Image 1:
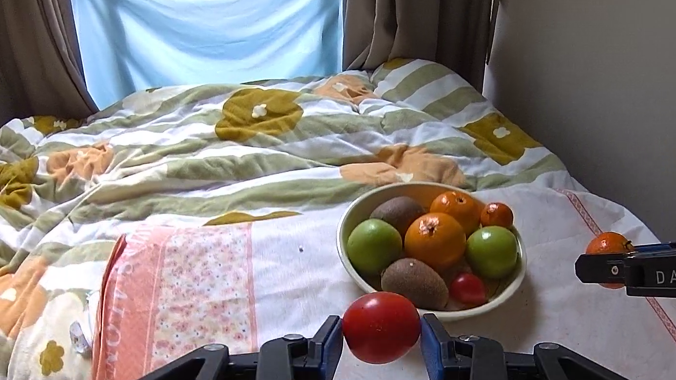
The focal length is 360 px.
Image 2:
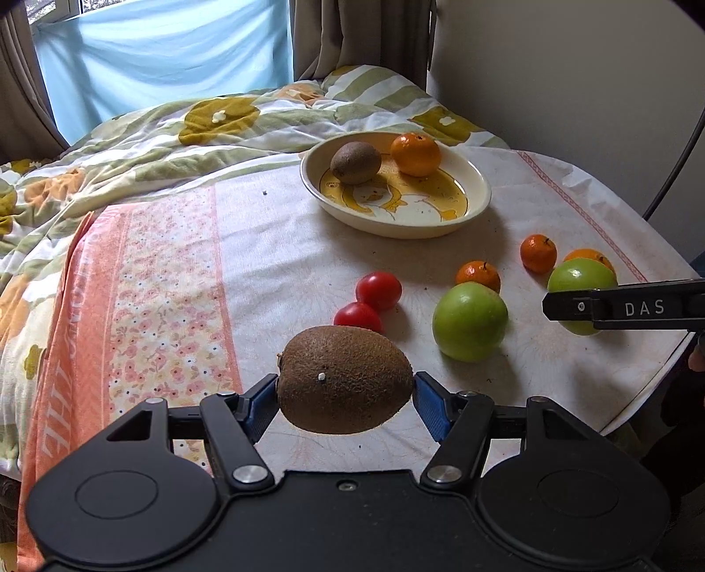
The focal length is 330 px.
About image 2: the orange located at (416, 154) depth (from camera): 13 in
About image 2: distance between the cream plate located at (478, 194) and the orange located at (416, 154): 3 in
